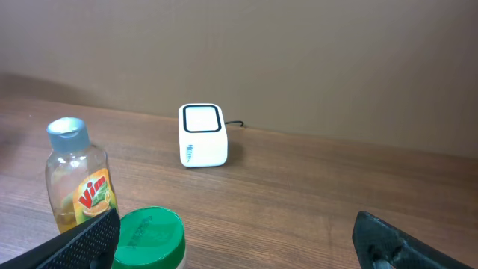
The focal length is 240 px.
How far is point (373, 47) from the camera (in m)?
0.510
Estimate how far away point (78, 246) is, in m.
0.071
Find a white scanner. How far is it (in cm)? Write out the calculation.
Pixel: (203, 135)
Endpoints: (179, 136), (225, 134)
Size in pixels = sqrt((225 - 179)^2 + (136 - 134)^2) = 46 px
Real size: about 8.5 cm
Distance = focal length * real size / size in pixels = 240 * 8.5 / 46 = 44.3 cm
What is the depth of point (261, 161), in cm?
49.2
